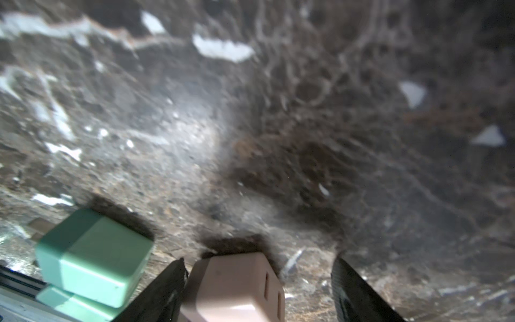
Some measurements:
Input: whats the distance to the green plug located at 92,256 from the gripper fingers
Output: About 0.081 metres straight-line.
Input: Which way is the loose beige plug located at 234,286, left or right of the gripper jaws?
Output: My answer: left.
